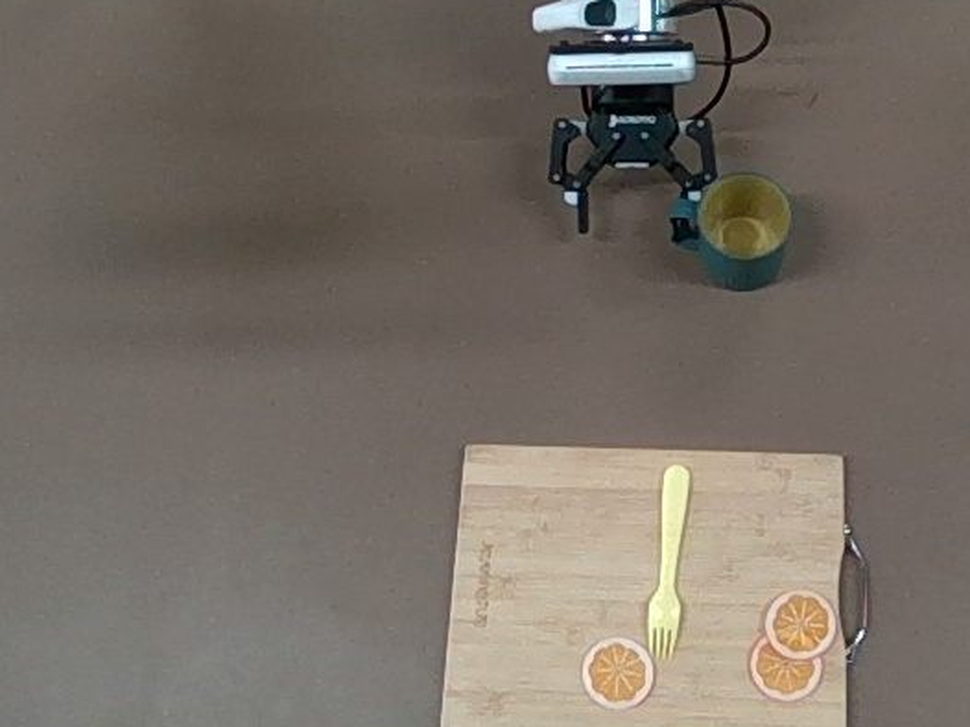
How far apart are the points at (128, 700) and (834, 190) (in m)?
0.759
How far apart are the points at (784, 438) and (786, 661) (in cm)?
19.0
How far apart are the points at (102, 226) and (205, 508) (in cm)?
30.1
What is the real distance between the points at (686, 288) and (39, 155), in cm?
64.6
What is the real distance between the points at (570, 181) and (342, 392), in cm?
28.2
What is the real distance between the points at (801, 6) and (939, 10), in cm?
14.0
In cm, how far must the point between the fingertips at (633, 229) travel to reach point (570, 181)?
7.1
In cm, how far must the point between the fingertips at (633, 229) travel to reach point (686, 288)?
7.9
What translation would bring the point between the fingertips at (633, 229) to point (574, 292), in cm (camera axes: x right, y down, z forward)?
-5.6, 5.8, 3.0
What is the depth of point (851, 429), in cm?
107.9
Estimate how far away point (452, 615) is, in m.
1.017
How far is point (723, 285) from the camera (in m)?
1.119
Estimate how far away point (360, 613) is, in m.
1.031
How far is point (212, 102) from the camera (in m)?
1.209
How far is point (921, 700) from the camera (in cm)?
99.6
